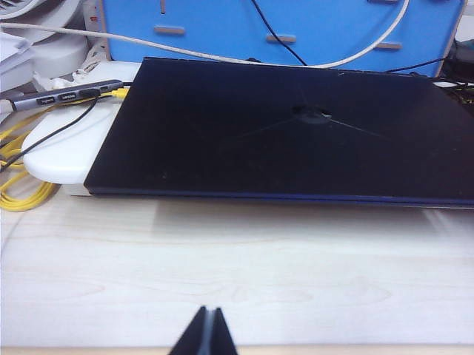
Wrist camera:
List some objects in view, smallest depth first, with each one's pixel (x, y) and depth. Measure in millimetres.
- black laptop: [182, 128], 295 mm
- white cable: [6, 107], 318 mm
- blue plastic board: [323, 31], 472 mm

